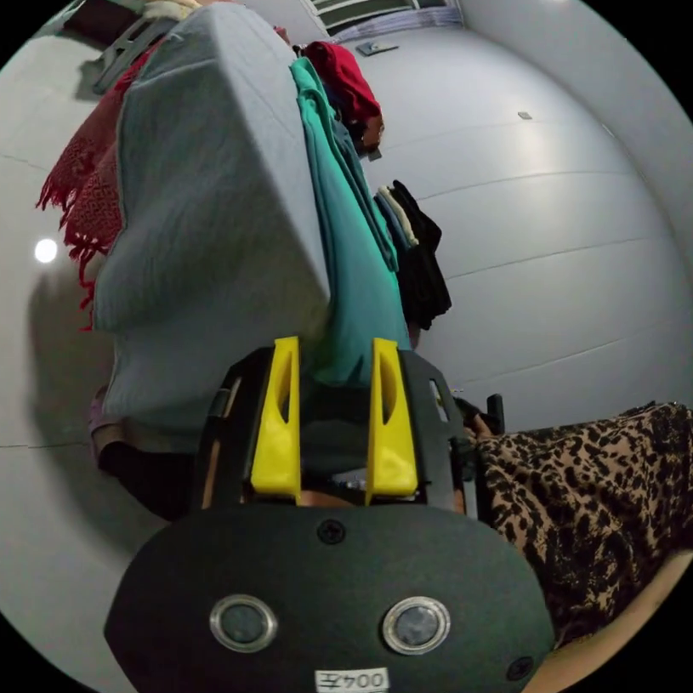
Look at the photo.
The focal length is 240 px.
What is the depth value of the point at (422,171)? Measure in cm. 146.3 centimeters
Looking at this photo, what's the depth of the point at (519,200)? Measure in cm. 121.1 centimeters
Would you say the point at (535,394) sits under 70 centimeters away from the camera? No
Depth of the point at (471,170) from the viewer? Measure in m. 1.330 meters
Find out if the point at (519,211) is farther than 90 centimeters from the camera Yes
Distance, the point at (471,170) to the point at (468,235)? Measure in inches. 22.4 inches
